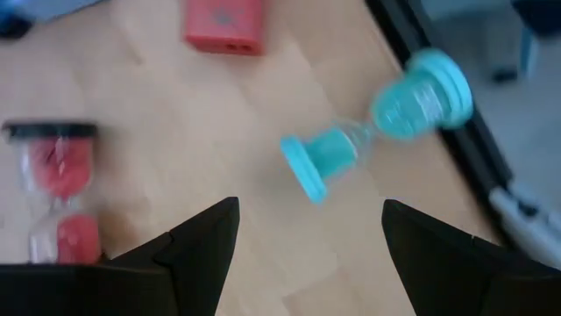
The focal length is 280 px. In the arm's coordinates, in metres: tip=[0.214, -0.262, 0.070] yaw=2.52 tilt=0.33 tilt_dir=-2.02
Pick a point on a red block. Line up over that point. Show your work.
Red block: pixel (223, 22)
Going straight down, the gripper lands at: (307, 194)
Gap right in the image ~ -0.045 m
Gap up in the image ~ 0.096 m
Image right, in the arm's axes = (cos(yaw), sin(yaw)) = (cos(2.52), sin(2.52)) = (-0.813, 0.582)
Image up, in the arm's axes = (-sin(yaw), cos(yaw)) = (-0.582, -0.813)
Move = gap right * image right + gap up * image up = -0.045 * (-0.813, 0.582) + 0.096 * (-0.582, -0.813) = (-0.019, -0.104) m
Goal = tip + move = (0.214, -0.262) + (-0.019, -0.104) = (0.195, -0.366) m
Length of the move = sqrt((-0.019)**2 + (-0.104)**2) = 0.106 m
Lined up already (within 0.02 m)? 0.106 >= 0.02, so no
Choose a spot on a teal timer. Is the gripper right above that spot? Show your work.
Teal timer: pixel (377, 132)
Going straight down, the gripper lands at: (307, 194)
Gap right in the image ~ 0.047 m
Gap up in the image ~ 0.036 m
Image right, in the arm's axes = (cos(yaw), sin(yaw)) = (cos(2.52), sin(2.52)) = (-0.813, 0.582)
Image up, in the arm's axes = (-sin(yaw), cos(yaw)) = (-0.582, -0.813)
Move = gap right * image right + gap up * image up = 0.047 * (-0.813, 0.582) + 0.036 * (-0.582, -0.813) = (-0.059, -0.002) m
Goal = tip + move = (0.214, -0.262) + (-0.059, -0.002) = (0.155, -0.264) m
Length of the move = sqrt((-0.059)**2 + (-0.002)**2) = 0.059 m
Lined up (within 0.02 m)? 0.059 >= 0.02, so no
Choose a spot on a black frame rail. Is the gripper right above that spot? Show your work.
Black frame rail: pixel (473, 141)
Going straight down, the gripper lands at: (307, 194)
Gap right in the image ~ 0.107 m
Gap up in the image ~ 0.030 m
Image right, in the arm's axes = (cos(yaw), sin(yaw)) = (cos(2.52), sin(2.52)) = (-0.813, 0.582)
Image up, in the arm's axes = (-sin(yaw), cos(yaw)) = (-0.582, -0.813)
Move = gap right * image right + gap up * image up = 0.107 * (-0.813, 0.582) + 0.030 * (-0.582, -0.813) = (-0.104, 0.038) m
Goal = tip + move = (0.214, -0.262) + (-0.104, 0.038) = (0.110, -0.224) m
Length of the move = sqrt((-0.104)**2 + 0.038**2) = 0.111 m
Lined up (within 0.02 m)? 0.111 >= 0.02, so no
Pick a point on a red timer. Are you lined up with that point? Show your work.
Red timer: pixel (57, 188)
Going straight down, the gripper lands at: (307, 194)
Gap right in the image ~ -0.149 m
Gap up in the image ~ 0.002 m
Image right, in the arm's axes = (cos(yaw), sin(yaw)) = (cos(2.52), sin(2.52)) = (-0.813, 0.582)
Image up, in the arm's axes = (-sin(yaw), cos(yaw)) = (-0.582, -0.813)
Move = gap right * image right + gap up * image up = -0.149 * (-0.813, 0.582) + 0.002 * (-0.582, -0.813) = (0.120, -0.088) m
Goal = tip + move = (0.214, -0.262) + (0.120, -0.088) = (0.334, -0.350) m
Length of the move = sqrt(0.120**2 + (-0.088)**2) = 0.149 m
Lined up (within 0.02 m)? 0.149 >= 0.02, so no
